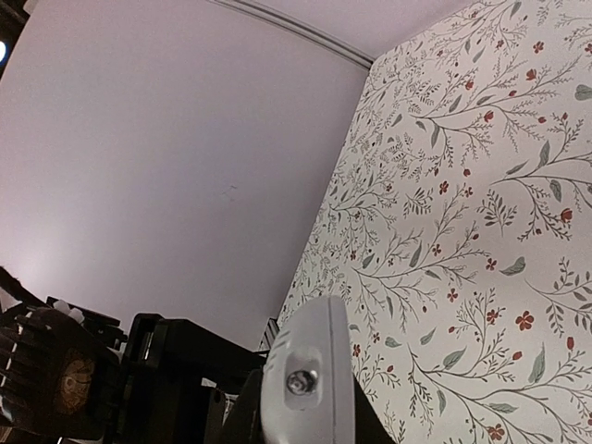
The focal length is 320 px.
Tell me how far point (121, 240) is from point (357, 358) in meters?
0.594

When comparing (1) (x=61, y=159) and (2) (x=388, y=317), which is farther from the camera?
(1) (x=61, y=159)

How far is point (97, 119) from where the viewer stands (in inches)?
24.37

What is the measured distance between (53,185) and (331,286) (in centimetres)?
69.1

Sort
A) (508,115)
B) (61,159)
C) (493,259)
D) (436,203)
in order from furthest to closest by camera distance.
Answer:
(61,159)
(436,203)
(508,115)
(493,259)

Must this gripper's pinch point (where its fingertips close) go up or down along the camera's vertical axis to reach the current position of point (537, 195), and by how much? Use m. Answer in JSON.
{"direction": "up", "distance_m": 0.075}

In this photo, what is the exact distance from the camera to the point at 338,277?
0.545 metres

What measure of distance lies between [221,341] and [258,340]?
73.3cm

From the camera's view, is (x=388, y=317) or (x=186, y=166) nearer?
(x=388, y=317)

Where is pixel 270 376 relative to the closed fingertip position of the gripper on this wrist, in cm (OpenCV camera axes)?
(-0.7, -2.1, -3.5)

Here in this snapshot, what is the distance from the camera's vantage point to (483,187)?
29.6 centimetres

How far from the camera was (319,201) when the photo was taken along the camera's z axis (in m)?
0.792

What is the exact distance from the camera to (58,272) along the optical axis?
64.3 cm

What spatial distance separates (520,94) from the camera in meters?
0.266

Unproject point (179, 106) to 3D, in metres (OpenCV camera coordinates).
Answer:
(-0.274, -0.266, 0.670)

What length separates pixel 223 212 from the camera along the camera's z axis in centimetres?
73.7

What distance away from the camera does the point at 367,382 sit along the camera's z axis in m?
0.365

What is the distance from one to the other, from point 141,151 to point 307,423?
0.739 metres

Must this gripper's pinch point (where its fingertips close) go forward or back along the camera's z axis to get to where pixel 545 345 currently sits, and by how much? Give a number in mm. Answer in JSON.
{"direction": "forward", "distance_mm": 85}

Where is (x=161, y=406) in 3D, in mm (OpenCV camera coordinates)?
(-61, 84, 117)

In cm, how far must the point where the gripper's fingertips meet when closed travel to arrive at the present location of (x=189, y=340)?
6.3

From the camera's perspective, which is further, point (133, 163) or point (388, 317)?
point (133, 163)

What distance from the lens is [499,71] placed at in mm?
303

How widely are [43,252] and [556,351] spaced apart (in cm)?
95.7

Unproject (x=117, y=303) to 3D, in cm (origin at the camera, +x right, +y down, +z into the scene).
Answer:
(-45.7, 21.1, 69.9)

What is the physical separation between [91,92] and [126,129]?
13.7cm

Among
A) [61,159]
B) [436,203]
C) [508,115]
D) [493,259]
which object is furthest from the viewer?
[61,159]
